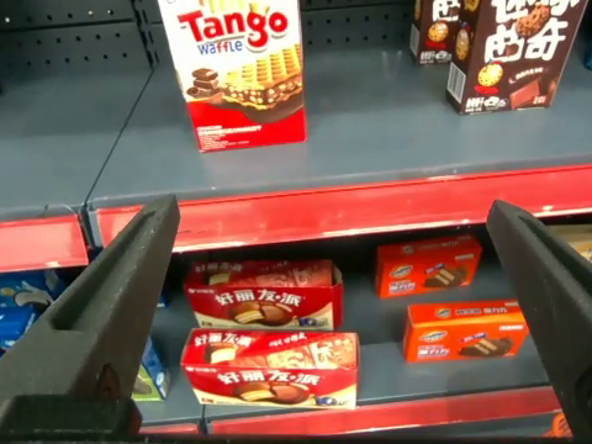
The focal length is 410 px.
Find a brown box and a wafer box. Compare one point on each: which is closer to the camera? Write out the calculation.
Brown box: pixel (516, 35), depth ≈ 34.3 cm
Wafer box: pixel (233, 37), depth ≈ 29.9 cm
Depths: 29.9 < 34.3
Closer: wafer box
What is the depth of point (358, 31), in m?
0.514
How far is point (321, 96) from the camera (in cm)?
42.9
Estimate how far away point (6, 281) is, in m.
0.634
